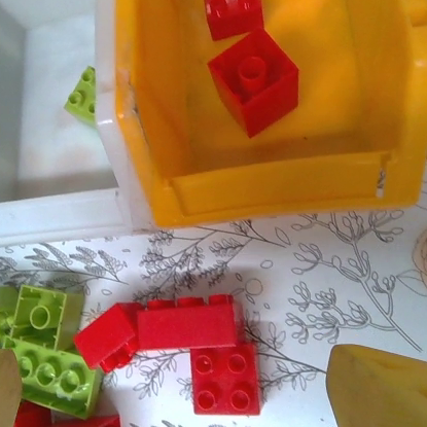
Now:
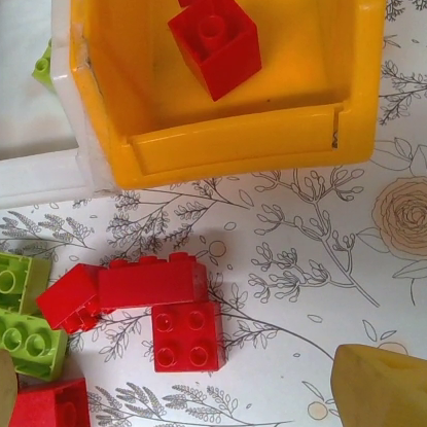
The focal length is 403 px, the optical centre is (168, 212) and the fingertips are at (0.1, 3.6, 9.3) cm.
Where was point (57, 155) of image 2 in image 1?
[96, 194]
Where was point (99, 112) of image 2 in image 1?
[143, 157]
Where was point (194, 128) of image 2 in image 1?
[236, 171]
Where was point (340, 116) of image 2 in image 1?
[387, 165]
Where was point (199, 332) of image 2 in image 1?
[240, 376]
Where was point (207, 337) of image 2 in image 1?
[248, 380]
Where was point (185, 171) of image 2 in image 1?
[225, 212]
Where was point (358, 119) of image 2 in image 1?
[406, 169]
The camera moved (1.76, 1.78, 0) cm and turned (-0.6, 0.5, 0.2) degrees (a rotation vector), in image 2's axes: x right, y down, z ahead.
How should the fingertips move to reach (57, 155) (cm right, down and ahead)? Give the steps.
In image 1: (96, 194)
Lens distortion: small
With the camera's turn undone = (96, 194) rotated by (0.6, -0.5, -0.2) degrees = (92, 190)
Parallax in x = 92 - 57 = 35 px
Pixels from centre = 92 - 168 = -76 px
Depth = (focal length * move right - pixels from centre * move ahead) / parallax = (403 * 1.76 - (-76) * 0) / 35 = (709.28 - 0) / 35 = 709.28 / 35 = 20.3 cm
Right of the camera = (x - centre x) * depth / focal length = (57 - 168) * 20.3 / 403 = -5.6 cm
Down from the camera = (y - centre y) * depth / focal length = (155 - 212) * 20.3 / 403 = -2.9 cm
From the fingertips = (right, down, depth) - fingertips = (-5.6, -2.9, 20.3) - (0.1, 3.6, 9.3) = (-5.7, -6.5, 11.0) cm
If I closed now, would that point be between the fingertips? no
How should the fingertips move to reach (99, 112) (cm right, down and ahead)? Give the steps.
In image 1: (143, 157)
Lens distortion: small
With the camera's turn undone = (143, 157) rotated by (0.6, -0.5, -0.2) degrees = (139, 153)
Parallax in y = 153 - 112 = 41 px
Pixels from centre = 153 - 212 = -59 px
Depth = (focal length * move down - pixels from centre * move ahead) / parallax = (403 * 1.78 - (-59) * 0) / 41 = (717.34 - 0) / 41 = 717.34 / 41 = 17.5 cm
Right of the camera = (x - centre x) * depth / focal length = (99 - 168) * 17.5 / 403 = -3.0 cm
Down from the camera = (y - centre y) * depth / focal length = (112 - 212) * 17.5 / 403 = -4.3 cm
From the fingertips = (right, down, depth) - fingertips = (-3.0, -4.3, 17.5) - (0.1, 3.6, 9.3) = (-3.1, -7.9, 8.2) cm
If I closed now, would that point be between the fingertips? no
